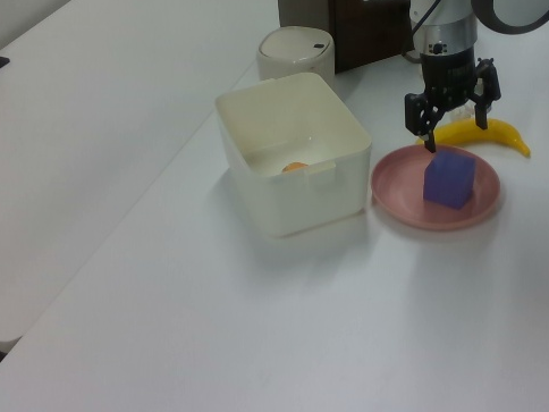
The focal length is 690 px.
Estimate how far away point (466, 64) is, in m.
0.950
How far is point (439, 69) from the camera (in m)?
0.952
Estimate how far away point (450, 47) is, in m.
0.920
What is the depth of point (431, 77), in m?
0.968
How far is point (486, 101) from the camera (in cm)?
102.9
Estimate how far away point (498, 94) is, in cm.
103.2
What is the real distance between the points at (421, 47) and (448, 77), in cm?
5.8
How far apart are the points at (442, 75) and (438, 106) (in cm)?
6.0
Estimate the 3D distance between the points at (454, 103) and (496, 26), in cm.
20.4
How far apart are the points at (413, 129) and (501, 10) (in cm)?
26.0
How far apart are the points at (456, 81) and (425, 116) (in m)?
0.086
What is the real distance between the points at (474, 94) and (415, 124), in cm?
9.8
